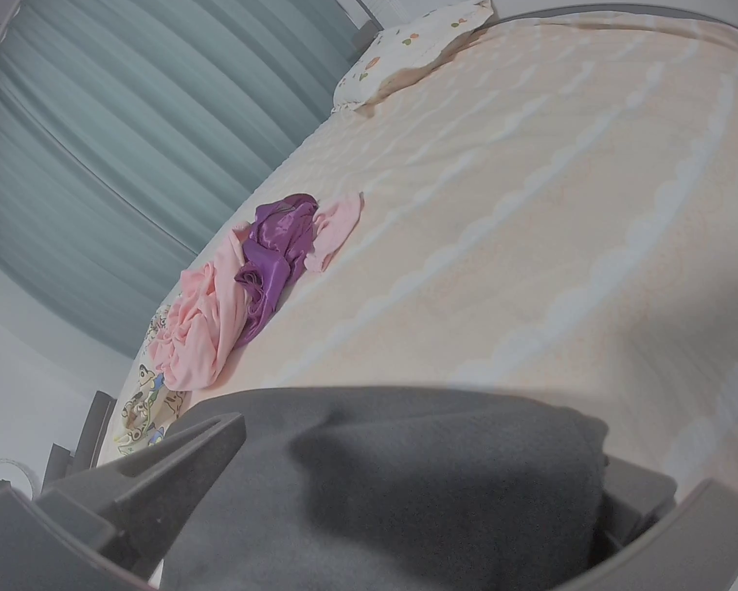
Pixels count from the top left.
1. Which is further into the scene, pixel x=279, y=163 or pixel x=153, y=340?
Pixel x=279, y=163
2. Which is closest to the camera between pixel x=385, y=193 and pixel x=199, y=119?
Pixel x=385, y=193
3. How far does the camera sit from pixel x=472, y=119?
9.2 inches
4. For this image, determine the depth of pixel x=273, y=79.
41.2 inches
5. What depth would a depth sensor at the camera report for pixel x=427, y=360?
5.0 inches
